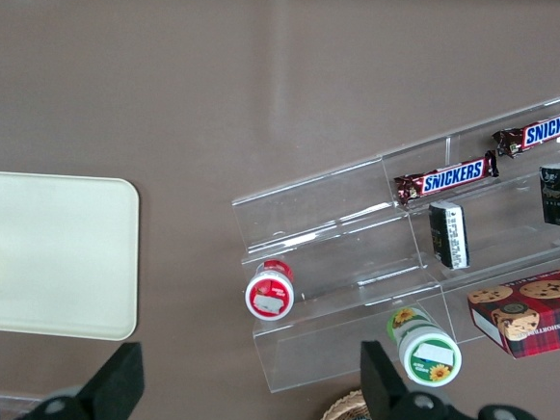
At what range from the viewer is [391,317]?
43.2 centimetres

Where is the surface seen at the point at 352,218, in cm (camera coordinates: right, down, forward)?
(10.9, 1.2, 57.5)

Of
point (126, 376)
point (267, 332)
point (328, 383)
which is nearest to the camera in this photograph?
point (126, 376)

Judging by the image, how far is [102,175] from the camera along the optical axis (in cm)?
59.9

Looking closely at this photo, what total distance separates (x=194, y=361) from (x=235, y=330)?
0.086 meters

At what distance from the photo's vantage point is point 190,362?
0.616m

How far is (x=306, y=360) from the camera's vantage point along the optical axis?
1.639 ft

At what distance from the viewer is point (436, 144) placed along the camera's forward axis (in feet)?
1.834

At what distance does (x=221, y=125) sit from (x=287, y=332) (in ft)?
1.037

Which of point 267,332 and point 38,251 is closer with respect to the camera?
point 267,332

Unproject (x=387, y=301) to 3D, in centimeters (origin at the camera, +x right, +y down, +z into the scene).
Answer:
(15.0, 12.8, 53.1)

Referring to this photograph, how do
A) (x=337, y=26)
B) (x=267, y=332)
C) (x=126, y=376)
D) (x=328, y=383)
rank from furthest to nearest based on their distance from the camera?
(x=328, y=383), (x=337, y=26), (x=267, y=332), (x=126, y=376)

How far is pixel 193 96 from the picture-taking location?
576 mm

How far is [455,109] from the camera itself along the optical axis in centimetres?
55.4

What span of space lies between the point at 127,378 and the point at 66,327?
23.51 inches

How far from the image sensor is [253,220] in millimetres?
586

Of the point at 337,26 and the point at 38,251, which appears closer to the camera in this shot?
the point at 337,26

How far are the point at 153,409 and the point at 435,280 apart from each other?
49.4cm

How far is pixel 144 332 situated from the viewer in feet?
2.020

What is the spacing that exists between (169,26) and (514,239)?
59.3 cm

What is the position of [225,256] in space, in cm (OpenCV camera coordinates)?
(-8.6, 7.3, 59.7)

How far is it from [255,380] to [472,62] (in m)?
0.578

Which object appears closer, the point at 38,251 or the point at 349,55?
the point at 349,55
